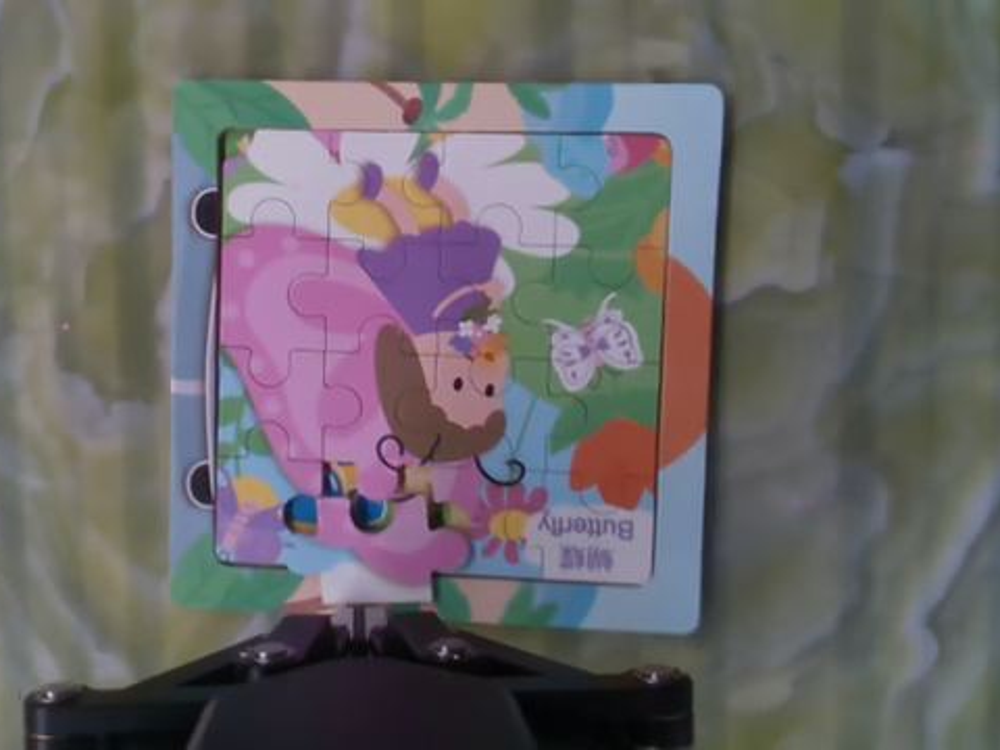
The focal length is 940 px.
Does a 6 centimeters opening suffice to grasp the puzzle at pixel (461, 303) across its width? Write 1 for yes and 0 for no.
0
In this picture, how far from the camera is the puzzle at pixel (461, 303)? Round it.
Around 0.26 meters.
